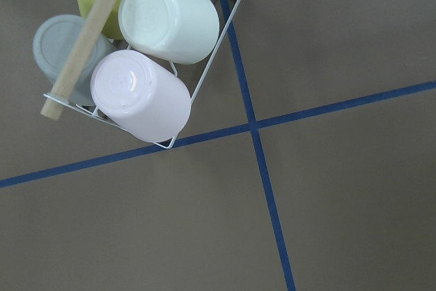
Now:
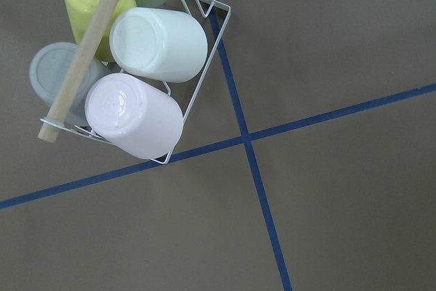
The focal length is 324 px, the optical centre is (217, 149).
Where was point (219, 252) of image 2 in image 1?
[221, 241]
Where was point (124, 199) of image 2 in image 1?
[125, 183]
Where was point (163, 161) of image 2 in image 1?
[167, 146]
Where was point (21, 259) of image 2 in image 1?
[18, 239]
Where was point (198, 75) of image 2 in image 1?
[207, 58]
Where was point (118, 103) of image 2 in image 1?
[125, 81]
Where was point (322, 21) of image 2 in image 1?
[336, 8]
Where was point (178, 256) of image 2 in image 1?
[179, 243]
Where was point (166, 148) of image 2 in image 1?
[172, 132]
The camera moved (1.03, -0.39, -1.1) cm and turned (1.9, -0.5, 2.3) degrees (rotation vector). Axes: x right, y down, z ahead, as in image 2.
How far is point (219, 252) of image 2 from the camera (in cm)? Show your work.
Match in image 1: (221, 241)
Lens distortion: small
Corrected for the turn = (221, 241) rotated by (-1.9, 0.5, -2.3) degrees = (228, 252)
Parallax in x = 228 - 219 = 9 px, too small to triangulate
Depth ≈ 41.6 cm
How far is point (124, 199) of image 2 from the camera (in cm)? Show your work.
Match in image 1: (125, 183)
Lens distortion: small
Corrected for the turn = (125, 183) rotated by (-1.9, 0.5, -2.3) degrees = (129, 197)
Parallax in x = 129 - 124 = 5 px, too small to triangulate
Depth ≈ 42.8 cm
